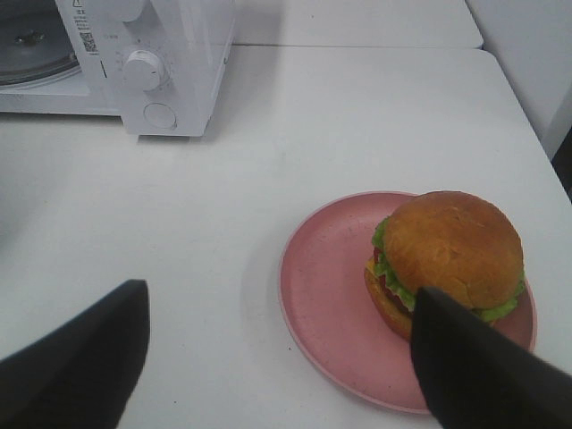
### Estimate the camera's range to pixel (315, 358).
Roughly 33.3 centimetres from the viewpoint.

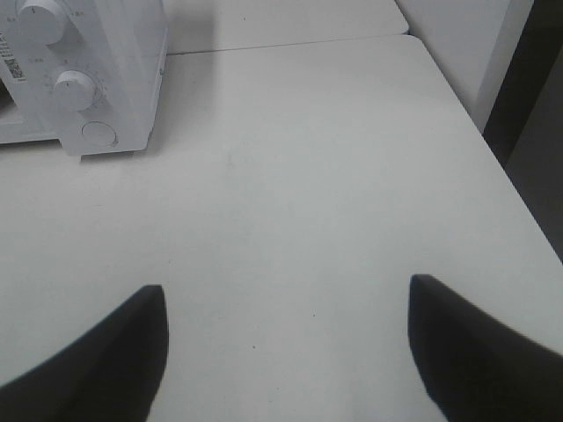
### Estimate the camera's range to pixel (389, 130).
Roughly 56.4 centimetres from the viewpoint.

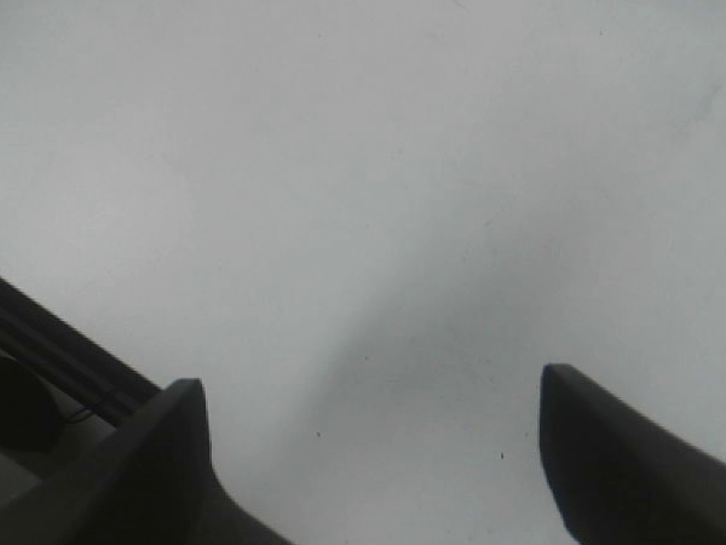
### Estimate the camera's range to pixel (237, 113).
Roughly 30.8 centimetres from the viewpoint.

